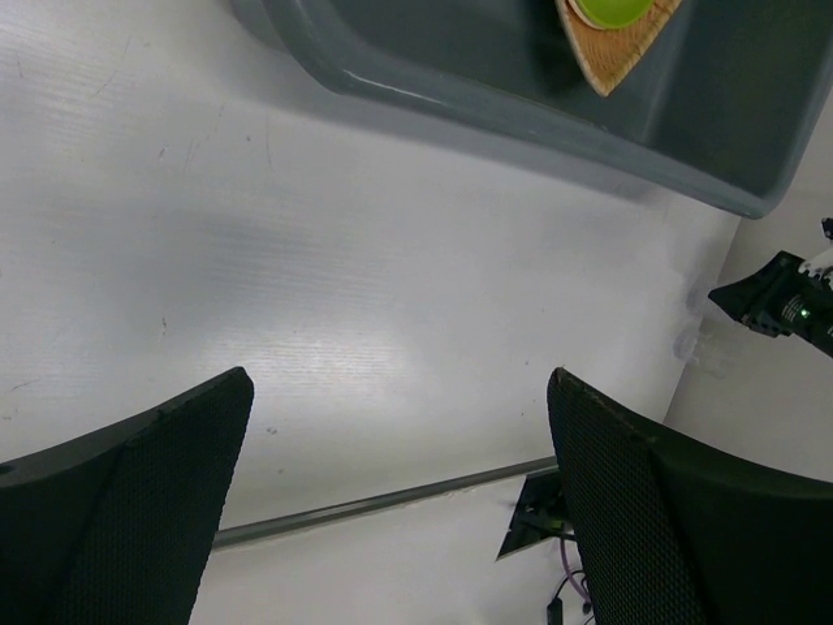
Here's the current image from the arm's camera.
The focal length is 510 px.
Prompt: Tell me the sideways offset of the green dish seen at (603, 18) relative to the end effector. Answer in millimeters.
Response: Close to 152 millimeters to the right.

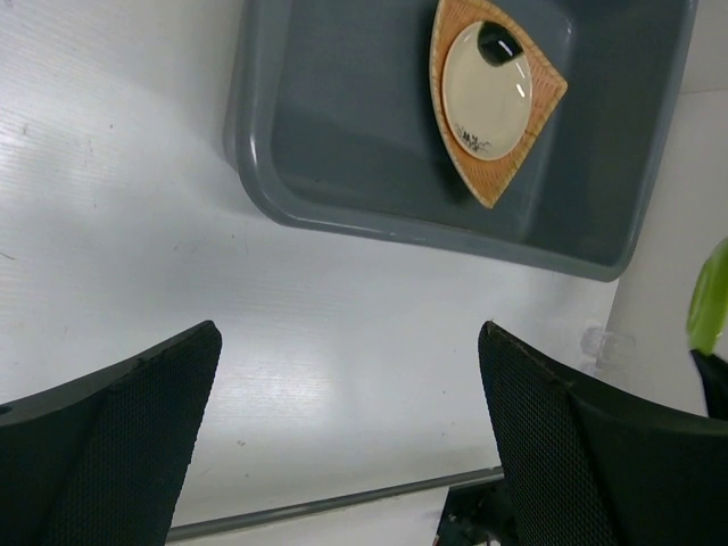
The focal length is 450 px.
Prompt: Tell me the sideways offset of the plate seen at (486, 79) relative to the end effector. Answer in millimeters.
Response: Close to 140 millimeters to the right.

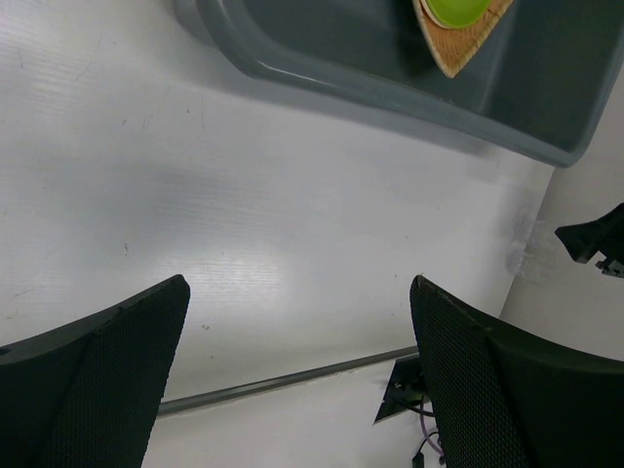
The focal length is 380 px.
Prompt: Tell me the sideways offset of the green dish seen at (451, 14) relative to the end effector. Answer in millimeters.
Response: Close to 154 millimeters to the right.

